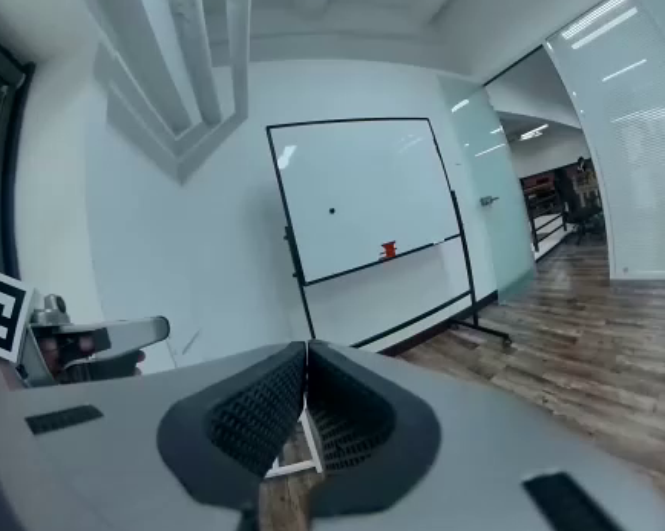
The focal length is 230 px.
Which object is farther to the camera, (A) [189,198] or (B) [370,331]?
(B) [370,331]

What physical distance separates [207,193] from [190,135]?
1.466 ft

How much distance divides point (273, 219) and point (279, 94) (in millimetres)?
969

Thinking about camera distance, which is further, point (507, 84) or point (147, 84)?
point (507, 84)

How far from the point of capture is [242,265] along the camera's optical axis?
4.633 ft

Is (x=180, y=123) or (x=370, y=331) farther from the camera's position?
(x=370, y=331)

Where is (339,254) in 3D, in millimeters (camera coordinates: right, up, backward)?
(38, 57, -1272)

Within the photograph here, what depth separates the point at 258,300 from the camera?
4.784 ft

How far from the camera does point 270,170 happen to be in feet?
4.67

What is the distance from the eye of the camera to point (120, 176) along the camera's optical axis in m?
0.56

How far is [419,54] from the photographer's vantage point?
6.451 ft

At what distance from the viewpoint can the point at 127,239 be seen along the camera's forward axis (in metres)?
0.58

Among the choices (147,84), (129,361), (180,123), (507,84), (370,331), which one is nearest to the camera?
(129,361)

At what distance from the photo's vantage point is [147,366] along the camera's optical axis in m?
0.58

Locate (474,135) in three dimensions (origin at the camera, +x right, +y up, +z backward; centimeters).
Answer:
(150.1, 127.5, -197.7)

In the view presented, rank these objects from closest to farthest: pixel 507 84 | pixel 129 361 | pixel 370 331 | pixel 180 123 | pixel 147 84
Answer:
pixel 129 361 < pixel 147 84 < pixel 180 123 < pixel 370 331 < pixel 507 84

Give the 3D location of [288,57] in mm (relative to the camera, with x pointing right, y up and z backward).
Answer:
(-355, 1827, -1522)

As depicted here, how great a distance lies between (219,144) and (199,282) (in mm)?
926

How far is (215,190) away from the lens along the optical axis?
132.0cm

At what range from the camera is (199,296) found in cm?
132.7

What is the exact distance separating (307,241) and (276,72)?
138.8 centimetres

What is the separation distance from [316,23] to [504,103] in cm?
257.7

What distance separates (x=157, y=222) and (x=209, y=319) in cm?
73.1
